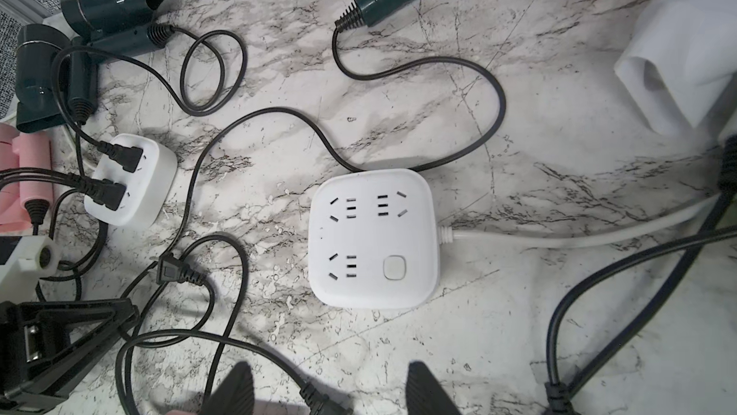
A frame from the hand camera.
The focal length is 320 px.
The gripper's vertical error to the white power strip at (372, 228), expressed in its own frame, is 3.6 cm down.
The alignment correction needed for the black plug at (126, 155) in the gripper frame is 23.1 cm to the left and 2.7 cm down.
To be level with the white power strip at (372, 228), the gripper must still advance 14.7 cm.
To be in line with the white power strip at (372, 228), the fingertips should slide 3.0 cm to the right.
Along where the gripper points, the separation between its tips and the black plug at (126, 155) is 27.6 cm.
